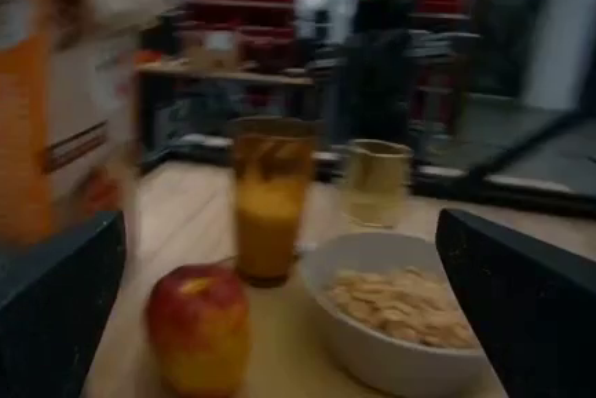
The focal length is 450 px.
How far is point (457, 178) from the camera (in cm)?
72.9
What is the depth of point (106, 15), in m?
0.27
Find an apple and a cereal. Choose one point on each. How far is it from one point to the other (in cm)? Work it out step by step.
Apple: at (198, 306), depth ~ 27.7 cm
Cereal: at (401, 303), depth ~ 34.0 cm
Offset in the image plane ~ 14.9 cm
Depth offset = 34.0 - 27.7 = 6.3 cm
Straight-line distance = sqrt(offset in the image plane**2 + depth offset**2) = sqrt(14.9**2 + 6.3**2) = 16.2 cm
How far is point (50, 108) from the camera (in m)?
0.26
